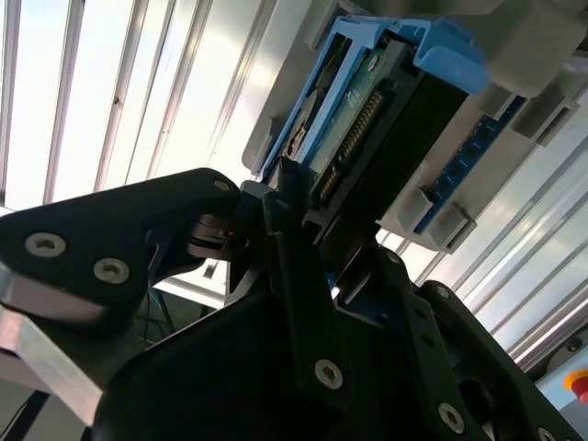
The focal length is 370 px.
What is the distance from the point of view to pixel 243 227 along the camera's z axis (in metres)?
0.113

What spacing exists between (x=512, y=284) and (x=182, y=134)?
357 mm

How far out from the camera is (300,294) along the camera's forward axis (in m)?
0.081

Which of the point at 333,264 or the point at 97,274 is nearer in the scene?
the point at 97,274

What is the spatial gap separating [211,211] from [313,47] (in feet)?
0.651

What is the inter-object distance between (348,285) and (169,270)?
0.195 feet

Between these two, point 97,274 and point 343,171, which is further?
point 343,171

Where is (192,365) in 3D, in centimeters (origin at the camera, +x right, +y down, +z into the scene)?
(-1.7, 2.6, 6.3)

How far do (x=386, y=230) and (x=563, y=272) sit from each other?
20.0cm

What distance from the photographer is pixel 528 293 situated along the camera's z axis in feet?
1.259

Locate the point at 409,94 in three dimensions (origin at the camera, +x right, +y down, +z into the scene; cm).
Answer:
(3.0, -3.2, 9.4)

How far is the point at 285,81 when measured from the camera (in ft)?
0.894

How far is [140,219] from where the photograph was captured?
0.274 ft

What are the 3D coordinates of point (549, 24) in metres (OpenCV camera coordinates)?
(0.091, -0.069, 0.128)

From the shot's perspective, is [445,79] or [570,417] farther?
[570,417]

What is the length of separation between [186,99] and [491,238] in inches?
11.94

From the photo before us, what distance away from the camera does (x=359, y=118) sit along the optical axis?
10.7 cm

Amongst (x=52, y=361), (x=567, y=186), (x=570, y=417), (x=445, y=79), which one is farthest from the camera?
(x=570, y=417)

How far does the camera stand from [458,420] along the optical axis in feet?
0.223

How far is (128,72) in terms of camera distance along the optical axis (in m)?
0.274

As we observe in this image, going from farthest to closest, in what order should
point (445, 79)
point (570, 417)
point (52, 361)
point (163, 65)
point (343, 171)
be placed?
point (570, 417), point (163, 65), point (343, 171), point (445, 79), point (52, 361)

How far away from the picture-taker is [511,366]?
95 mm

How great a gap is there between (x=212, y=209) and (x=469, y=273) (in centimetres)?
34.1
